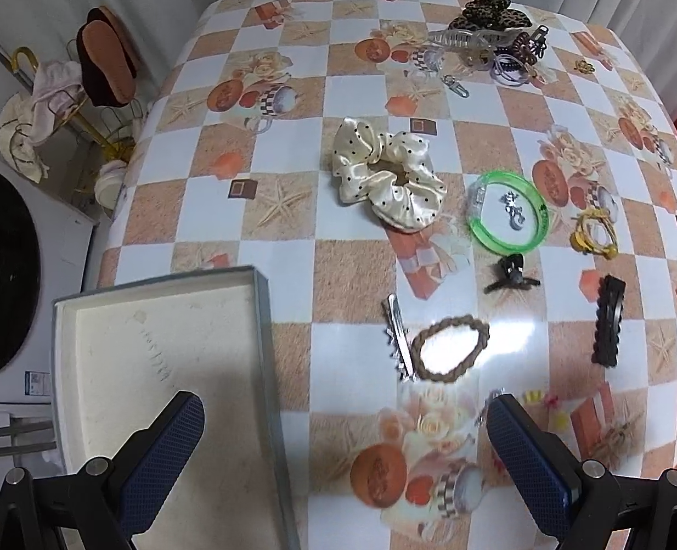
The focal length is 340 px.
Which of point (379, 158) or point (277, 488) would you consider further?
point (379, 158)

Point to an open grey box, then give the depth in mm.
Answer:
(164,362), 241 mm

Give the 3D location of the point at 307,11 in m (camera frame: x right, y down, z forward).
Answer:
(-0.045, -0.376, 0.374)

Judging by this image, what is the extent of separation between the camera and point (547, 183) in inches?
10.75

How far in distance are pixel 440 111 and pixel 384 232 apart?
15.1cm

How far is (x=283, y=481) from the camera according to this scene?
0.208 m

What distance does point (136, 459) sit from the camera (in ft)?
0.222

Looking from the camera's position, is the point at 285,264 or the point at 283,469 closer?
the point at 283,469

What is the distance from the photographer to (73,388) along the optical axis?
23.3 cm

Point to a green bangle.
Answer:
(507,219)

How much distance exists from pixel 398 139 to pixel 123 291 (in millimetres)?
252

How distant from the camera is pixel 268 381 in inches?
8.42

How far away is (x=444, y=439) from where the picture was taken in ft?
0.720

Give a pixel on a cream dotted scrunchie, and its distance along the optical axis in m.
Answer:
(387, 175), 0.258 m

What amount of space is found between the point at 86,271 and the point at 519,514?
1.220 meters

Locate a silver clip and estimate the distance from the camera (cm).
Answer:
[398,343], 24.0 cm

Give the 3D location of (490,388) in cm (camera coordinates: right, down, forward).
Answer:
(11.5, 8.4, 22.7)

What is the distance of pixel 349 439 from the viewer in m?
0.225

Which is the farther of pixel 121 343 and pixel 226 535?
pixel 121 343

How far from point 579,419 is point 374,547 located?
0.197 metres

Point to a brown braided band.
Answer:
(450,348)

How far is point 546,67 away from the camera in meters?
0.324
